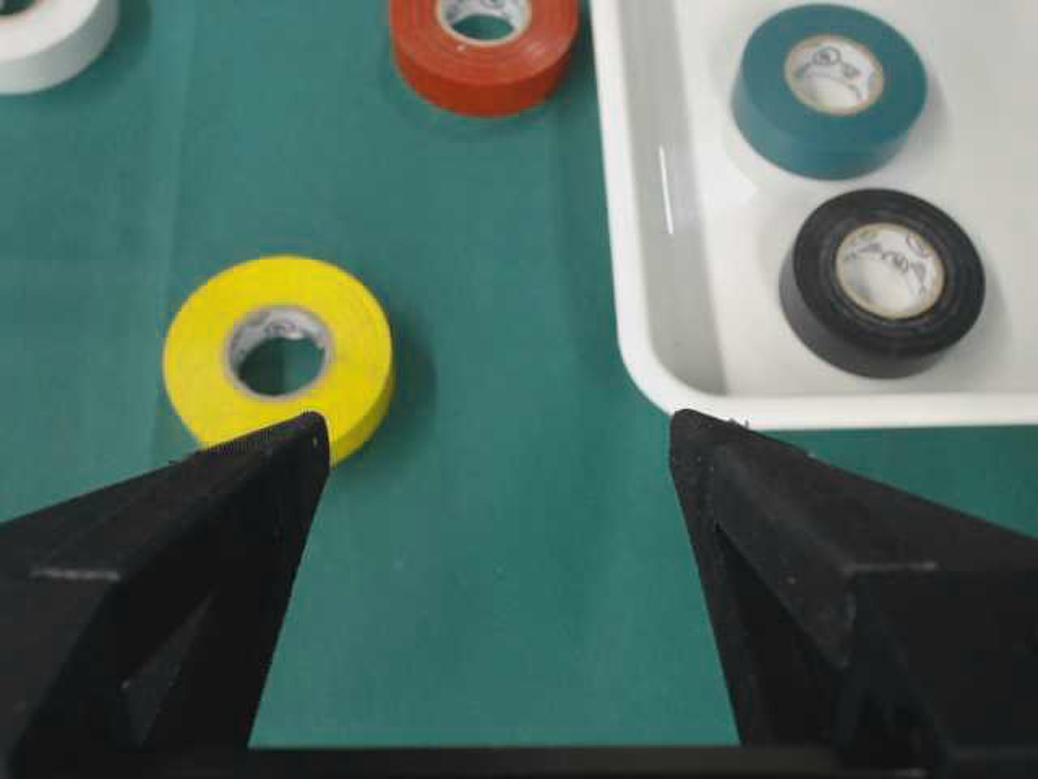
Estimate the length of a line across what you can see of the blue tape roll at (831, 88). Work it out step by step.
Actual size ≈ 6.6 cm
Edge pixels: (744, 50), (907, 131)
Size in pixels = √((907 - 744)² + (131 - 50)²) = 182 px
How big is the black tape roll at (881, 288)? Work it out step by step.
Actual size ≈ 6.3 cm
Edge pixels: (796, 241), (969, 328)
Size in pixels = √((969 - 796)² + (328 - 241)²) = 194 px
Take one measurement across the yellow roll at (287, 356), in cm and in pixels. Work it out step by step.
Actual size ≈ 7.2 cm
Edge pixels: (168, 338), (392, 372)
Size in pixels = √((392 - 168)² + (372 - 338)²) = 227 px
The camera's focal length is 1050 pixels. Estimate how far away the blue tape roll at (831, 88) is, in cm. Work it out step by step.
Distance = focal length × actual size / size in pixels = 1050 × 6.6 / 182 = 38.1 cm
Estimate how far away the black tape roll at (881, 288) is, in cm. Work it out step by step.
Distance = focal length × actual size / size in pixels = 1050 × 6.3 / 194 = 34.1 cm
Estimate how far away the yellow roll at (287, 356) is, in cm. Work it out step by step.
Distance = focal length × actual size / size in pixels = 1050 × 7.2 / 227 = 33.3 cm
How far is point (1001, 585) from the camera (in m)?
0.085
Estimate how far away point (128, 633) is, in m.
0.093
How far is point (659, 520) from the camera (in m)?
0.339
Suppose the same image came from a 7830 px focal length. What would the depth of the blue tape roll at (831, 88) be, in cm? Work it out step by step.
Distance = focal length × actual size / size in pixels = 7830 × 6.6 / 182 = 283.9 cm
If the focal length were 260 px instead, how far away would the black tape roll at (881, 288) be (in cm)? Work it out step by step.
Distance = focal length × actual size / size in pixels = 260 × 6.3 / 194 = 8.4 cm
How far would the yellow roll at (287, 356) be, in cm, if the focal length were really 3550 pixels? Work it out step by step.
Distance = focal length × actual size / size in pixels = 3550 × 7.2 / 227 = 112.6 cm
